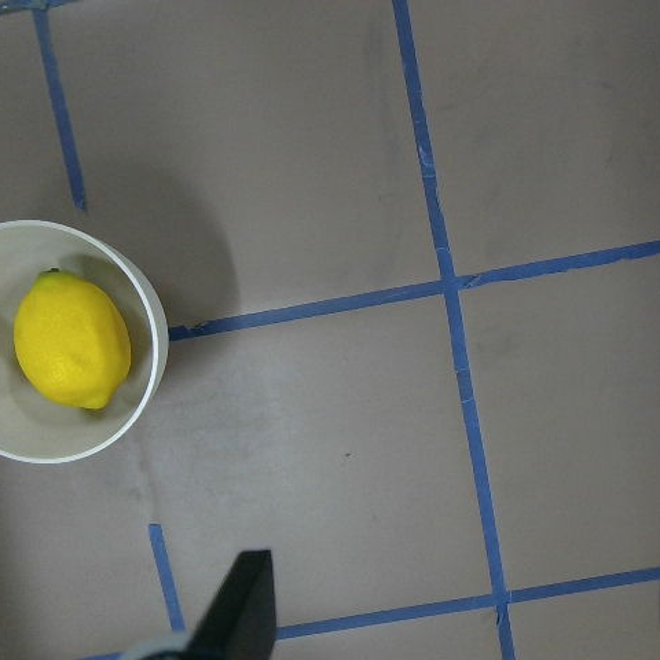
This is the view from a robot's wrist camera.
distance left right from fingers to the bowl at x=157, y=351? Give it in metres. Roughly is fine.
Probably 0.17 m left.

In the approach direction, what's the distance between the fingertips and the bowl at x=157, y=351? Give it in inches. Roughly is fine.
Looks like 9 in.

